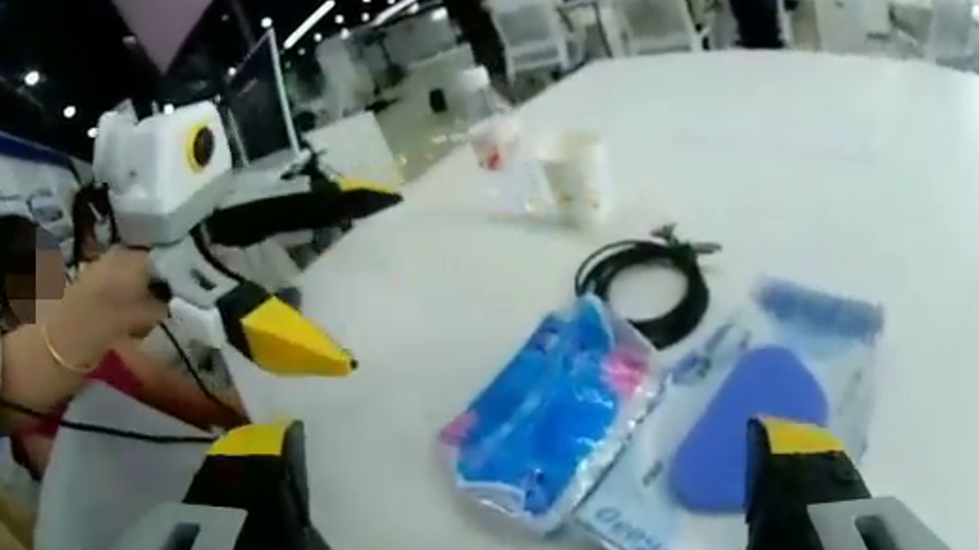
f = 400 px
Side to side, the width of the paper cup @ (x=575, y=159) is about six centimetres.
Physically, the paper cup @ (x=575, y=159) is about ten centimetres in length.
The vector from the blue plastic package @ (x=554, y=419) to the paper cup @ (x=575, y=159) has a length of twenty-four centimetres.
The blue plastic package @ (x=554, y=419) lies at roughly twenty-two centimetres from the camera.
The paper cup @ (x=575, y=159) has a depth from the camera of thirty-seven centimetres.
